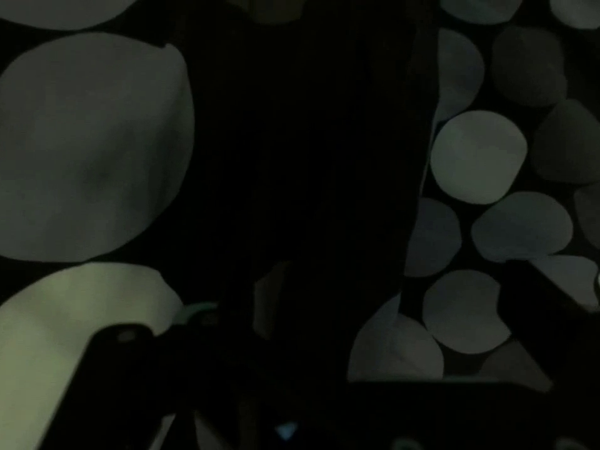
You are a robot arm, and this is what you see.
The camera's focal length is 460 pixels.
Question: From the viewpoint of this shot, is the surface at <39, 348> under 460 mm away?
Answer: yes

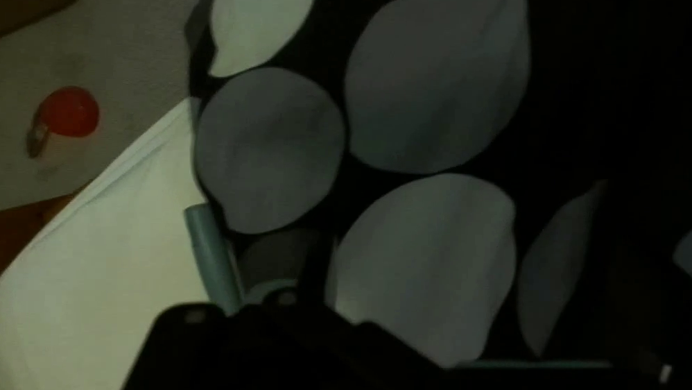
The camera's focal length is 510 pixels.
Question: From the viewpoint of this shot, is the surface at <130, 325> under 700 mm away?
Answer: yes

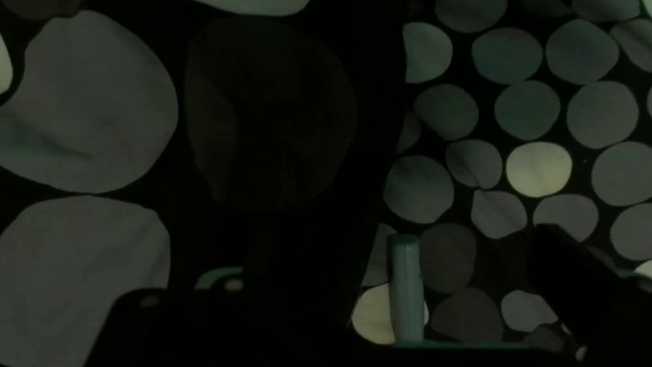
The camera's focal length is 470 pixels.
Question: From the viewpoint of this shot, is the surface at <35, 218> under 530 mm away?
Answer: yes

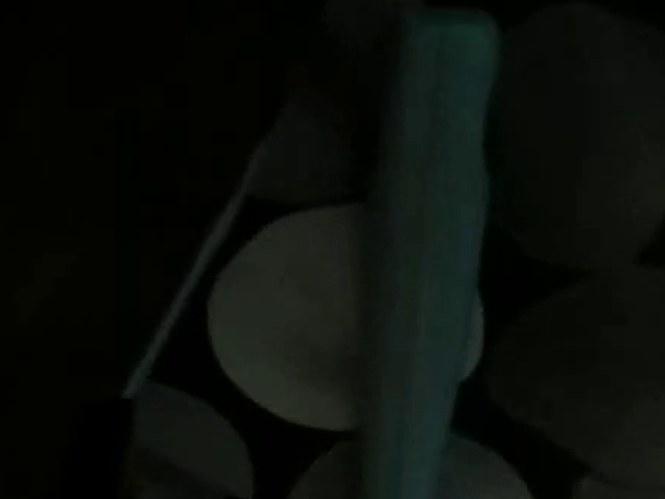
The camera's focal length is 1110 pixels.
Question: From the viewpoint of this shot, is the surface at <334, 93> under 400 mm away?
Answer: yes

